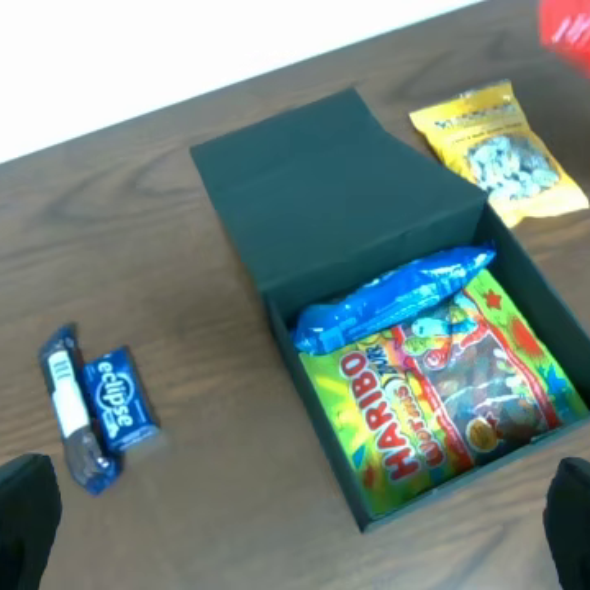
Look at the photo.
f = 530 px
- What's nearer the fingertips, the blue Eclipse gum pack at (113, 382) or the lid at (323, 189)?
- the blue Eclipse gum pack
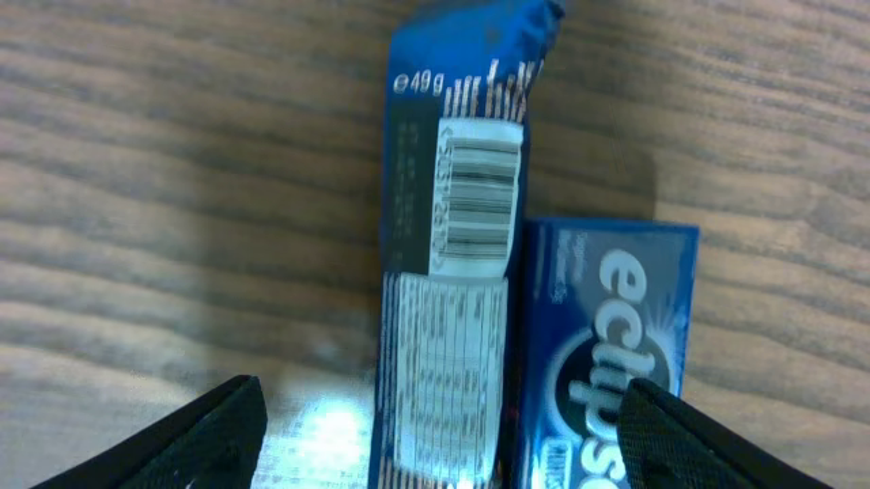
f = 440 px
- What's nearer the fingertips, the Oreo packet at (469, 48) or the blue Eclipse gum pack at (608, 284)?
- the blue Eclipse gum pack
